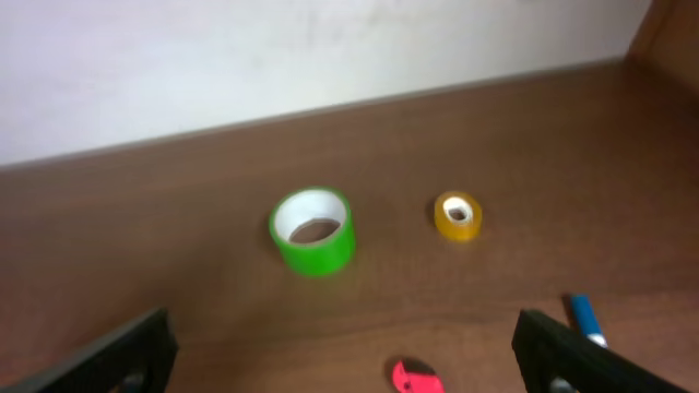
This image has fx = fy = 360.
Prompt: If your gaze crosses the photo side to side and lands on the small yellow tape roll located at [457, 207] later than the green tape roll located at [317, 258], which edge is it heading toward, right or left?
Options: left | right
Response: right

Prompt: Of right or left, which half of the picture lacks the small yellow tape roll located at [457, 207]?
Options: right | left
Response: left

